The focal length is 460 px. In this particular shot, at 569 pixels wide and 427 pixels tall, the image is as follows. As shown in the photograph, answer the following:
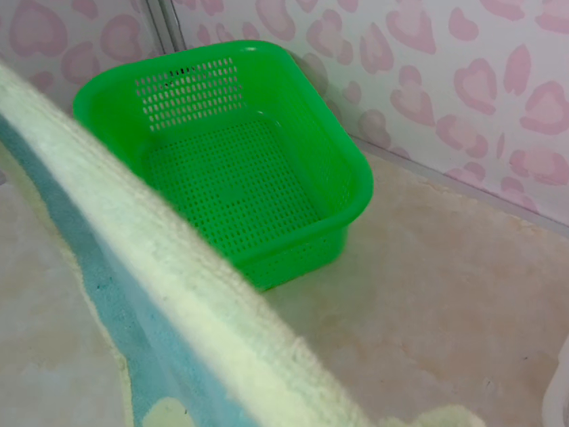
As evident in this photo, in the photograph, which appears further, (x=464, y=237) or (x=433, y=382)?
(x=464, y=237)

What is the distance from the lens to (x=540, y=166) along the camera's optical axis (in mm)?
497

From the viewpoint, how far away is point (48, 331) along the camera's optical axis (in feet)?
1.734

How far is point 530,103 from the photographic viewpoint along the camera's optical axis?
46.6cm

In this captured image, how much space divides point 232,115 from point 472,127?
354mm

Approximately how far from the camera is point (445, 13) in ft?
1.589

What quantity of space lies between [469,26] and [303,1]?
0.781 feet

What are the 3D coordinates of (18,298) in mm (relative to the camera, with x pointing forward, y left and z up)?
(563, 263, -83)

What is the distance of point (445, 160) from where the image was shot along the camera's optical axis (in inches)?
23.53

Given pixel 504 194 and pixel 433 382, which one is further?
pixel 504 194

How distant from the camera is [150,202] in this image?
0.113 metres

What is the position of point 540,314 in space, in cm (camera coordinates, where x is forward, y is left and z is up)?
(42.5, -26.7, -9.9)

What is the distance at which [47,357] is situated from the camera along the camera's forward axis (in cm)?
50.7

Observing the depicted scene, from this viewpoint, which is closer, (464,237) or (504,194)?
(464,237)

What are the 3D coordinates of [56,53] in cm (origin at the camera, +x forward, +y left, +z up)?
(76.8, 31.1, 21.6)

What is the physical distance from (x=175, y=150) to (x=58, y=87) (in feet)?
0.738

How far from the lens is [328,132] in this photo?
527 millimetres

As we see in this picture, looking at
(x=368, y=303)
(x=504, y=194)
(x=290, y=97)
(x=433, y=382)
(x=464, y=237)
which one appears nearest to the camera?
(x=433, y=382)

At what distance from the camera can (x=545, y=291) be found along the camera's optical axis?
0.441m

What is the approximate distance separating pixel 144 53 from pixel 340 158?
0.493m

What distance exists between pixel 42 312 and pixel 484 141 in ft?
1.708

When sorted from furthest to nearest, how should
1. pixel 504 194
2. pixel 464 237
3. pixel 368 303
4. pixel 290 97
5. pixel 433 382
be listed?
1. pixel 290 97
2. pixel 504 194
3. pixel 464 237
4. pixel 368 303
5. pixel 433 382

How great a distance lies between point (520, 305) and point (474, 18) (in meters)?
0.296
